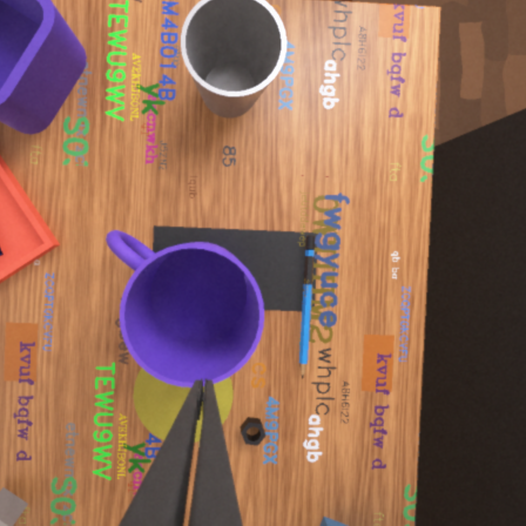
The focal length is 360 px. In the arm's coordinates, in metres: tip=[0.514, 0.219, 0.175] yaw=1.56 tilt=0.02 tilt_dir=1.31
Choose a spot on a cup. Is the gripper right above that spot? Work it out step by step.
Cup: at (233, 49)
Going straight down, the gripper lands at: (209, 312)
Error right in the picture ~ 0.020 m
Error up in the picture ~ 0.220 m
Picture right, in the arm's axes = (cos(yaw), sin(yaw)) = (cos(1.56), sin(1.56)) = (0.011, 1.000)
Picture up, in the arm's axes = (-sin(yaw), cos(yaw)) = (-1.000, 0.011)
Move = error right * picture right + error up * picture up = 0.020 * (0.011, 1.000) + 0.220 * (-1.000, 0.011) = (-0.220, 0.022) m
Target = tip + move = (0.514, 0.219) + (-0.220, 0.022) = (0.294, 0.241) m
Length of the move = sqrt((-0.220)**2 + 0.022**2) = 0.221 m
Lined up (within 0.02 m)? 0.221 >= 0.02, so no
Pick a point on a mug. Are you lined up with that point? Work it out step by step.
Mug: at (188, 310)
Going straight down, the gripper lands at: (209, 312)
Error right in the picture ~ -0.019 m
Error up in the picture ~ 0.002 m
Picture right, in the arm's axes = (cos(yaw), sin(yaw)) = (cos(1.56), sin(1.56)) = (0.011, 1.000)
Picture up, in the arm's axes = (-sin(yaw), cos(yaw)) = (-1.000, 0.011)
Move = error right * picture right + error up * picture up = -0.019 * (0.011, 1.000) + 0.002 * (-1.000, 0.011) = (-0.002, -0.019) m
Target = tip + move = (0.514, 0.219) + (-0.002, -0.019) = (0.512, 0.200) m
Length of the move = sqrt((-0.002)**2 + (-0.019)**2) = 0.019 m
Lined up (within 0.02 m)? 0.019 < 0.02, so yes
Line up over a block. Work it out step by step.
Block: at (1, 510)
Going straight down, the gripper lands at: (209, 312)
Error right in the picture ~ -0.174 m
Error up in the picture ~ -0.161 m
Picture right, in the arm's axes = (cos(yaw), sin(yaw)) = (cos(1.56), sin(1.56)) = (0.011, 1.000)
Picture up, in the arm's axes = (-sin(yaw), cos(yaw)) = (-1.000, 0.011)
Move = error right * picture right + error up * picture up = -0.174 * (0.011, 1.000) + (-0.161) * (-1.000, 0.011) = (0.159, -0.176) m
Target = tip + move = (0.514, 0.219) + (0.159, -0.176) = (0.673, 0.043) m
Length of the move = sqrt(0.159**2 + (-0.176)**2) = 0.237 m
Lined up already (within 0.02 m)? 0.237 >= 0.02, so no
